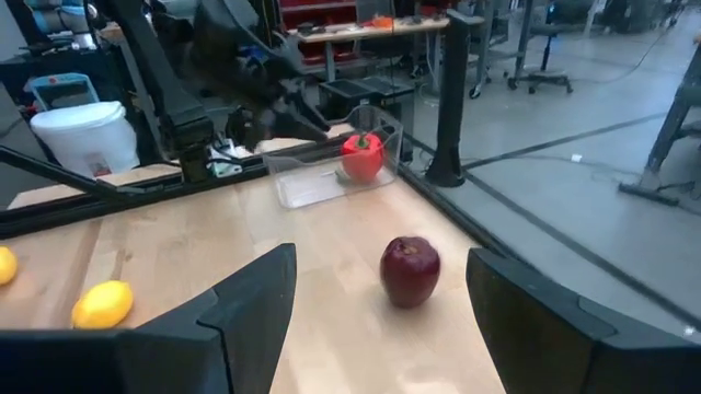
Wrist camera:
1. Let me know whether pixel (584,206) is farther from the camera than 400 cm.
nope
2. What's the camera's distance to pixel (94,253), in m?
0.556 m
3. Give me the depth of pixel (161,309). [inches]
17.7 in
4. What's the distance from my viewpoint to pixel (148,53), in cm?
58.6 cm
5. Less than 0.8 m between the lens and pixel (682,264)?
nope
